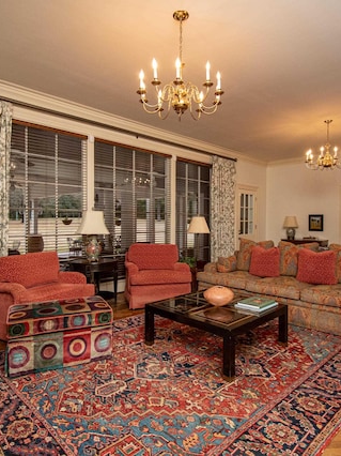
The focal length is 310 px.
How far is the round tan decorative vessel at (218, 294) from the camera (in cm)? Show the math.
Edge pixels: (203, 296), (234, 296)
Actual size ~ 29.7 cm
Size in pixels = 234 - 203 = 31 px
Distance = focal length * actual size / size in pixels = 310 * 29.7 / 31 = 297.0 cm
